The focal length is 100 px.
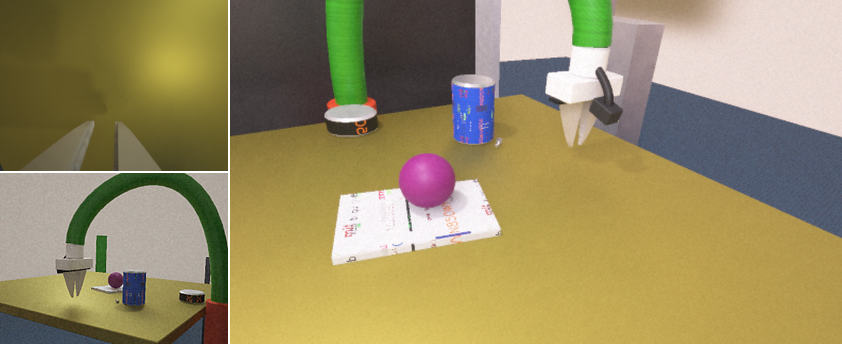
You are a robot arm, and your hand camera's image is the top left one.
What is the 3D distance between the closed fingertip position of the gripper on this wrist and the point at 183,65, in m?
0.09

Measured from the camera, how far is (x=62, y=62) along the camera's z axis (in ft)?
0.29

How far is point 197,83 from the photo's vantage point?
93 mm

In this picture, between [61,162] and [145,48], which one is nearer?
[61,162]

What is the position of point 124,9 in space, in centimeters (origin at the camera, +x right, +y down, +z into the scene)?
(0.8, -5.9, 7.6)

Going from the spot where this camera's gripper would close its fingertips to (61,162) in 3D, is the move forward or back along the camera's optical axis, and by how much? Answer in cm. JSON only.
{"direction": "back", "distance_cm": 3.9}

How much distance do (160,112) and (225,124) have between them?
0.07 meters

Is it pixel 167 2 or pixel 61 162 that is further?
pixel 167 2

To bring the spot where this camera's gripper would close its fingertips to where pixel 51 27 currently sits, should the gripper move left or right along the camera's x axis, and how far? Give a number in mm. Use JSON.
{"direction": "left", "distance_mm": 43}

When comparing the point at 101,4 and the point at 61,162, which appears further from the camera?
the point at 101,4

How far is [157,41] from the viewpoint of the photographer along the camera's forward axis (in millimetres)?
83

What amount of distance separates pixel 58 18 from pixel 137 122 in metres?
0.12

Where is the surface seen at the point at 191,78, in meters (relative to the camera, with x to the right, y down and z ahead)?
(0.071, -0.007, 0.091)

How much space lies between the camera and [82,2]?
7.6cm

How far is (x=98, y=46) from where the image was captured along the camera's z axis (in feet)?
0.28

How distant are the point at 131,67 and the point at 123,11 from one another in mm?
43

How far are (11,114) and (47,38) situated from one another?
0.305 ft

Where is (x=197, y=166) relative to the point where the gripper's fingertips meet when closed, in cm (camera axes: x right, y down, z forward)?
(11.2, 6.9, 4.0)

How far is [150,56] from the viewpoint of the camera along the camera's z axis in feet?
0.28

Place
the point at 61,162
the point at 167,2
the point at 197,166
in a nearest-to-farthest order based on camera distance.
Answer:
the point at 61,162 < the point at 167,2 < the point at 197,166

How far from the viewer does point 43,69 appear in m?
0.09

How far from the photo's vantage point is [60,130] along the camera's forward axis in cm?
11.3

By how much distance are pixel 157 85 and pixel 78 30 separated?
0.08 meters

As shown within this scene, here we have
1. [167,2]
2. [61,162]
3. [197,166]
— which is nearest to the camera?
[61,162]

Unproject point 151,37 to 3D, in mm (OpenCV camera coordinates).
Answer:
(31, -40, 82)

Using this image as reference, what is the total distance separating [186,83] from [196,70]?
14mm

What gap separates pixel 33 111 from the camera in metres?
0.11
